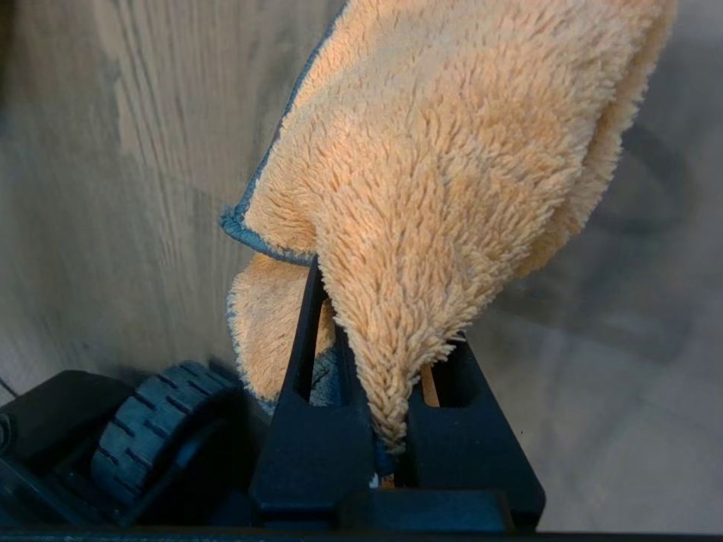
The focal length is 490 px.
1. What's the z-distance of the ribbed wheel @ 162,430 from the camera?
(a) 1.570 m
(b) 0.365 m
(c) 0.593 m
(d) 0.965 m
b
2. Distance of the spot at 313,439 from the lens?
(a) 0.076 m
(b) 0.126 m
a
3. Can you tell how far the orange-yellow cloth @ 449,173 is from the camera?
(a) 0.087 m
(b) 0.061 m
a
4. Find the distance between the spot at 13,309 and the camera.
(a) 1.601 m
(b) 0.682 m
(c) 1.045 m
b
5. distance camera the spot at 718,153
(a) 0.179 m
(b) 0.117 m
a
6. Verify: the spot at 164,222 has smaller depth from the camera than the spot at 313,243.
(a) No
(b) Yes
a
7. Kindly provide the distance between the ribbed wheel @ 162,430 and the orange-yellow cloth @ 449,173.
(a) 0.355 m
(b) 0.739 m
a
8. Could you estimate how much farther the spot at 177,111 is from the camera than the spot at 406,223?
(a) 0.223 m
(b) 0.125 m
a
